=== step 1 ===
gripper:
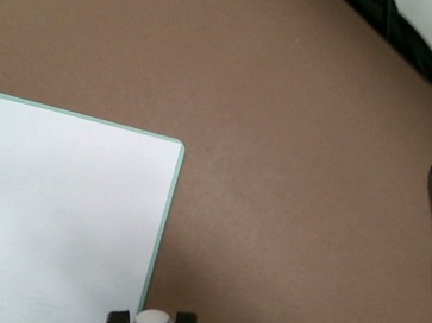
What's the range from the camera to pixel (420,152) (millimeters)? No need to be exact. Close to 374 mm.
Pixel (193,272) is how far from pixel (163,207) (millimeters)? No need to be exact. They're about 55 mm apart.
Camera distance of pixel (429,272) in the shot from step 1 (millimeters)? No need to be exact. Looks like 360 mm.
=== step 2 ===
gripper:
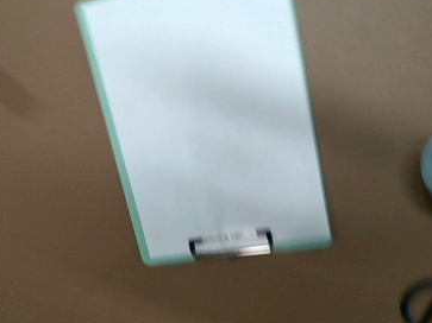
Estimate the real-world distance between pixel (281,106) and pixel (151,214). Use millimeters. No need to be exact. Best guess: 193 mm.
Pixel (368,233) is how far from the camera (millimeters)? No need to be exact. Approximately 502 mm.
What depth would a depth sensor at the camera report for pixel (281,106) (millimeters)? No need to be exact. The depth is 482 mm.
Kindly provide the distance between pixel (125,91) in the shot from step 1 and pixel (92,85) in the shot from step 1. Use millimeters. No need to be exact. 27 mm or so.
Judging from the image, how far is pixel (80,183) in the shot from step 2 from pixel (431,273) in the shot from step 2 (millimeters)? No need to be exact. About 405 mm, straight-line.
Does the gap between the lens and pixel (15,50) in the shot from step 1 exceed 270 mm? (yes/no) yes
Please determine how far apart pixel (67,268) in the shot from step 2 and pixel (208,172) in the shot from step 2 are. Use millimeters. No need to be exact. The distance is about 231 mm.
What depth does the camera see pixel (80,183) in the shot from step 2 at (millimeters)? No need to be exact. 543 mm.
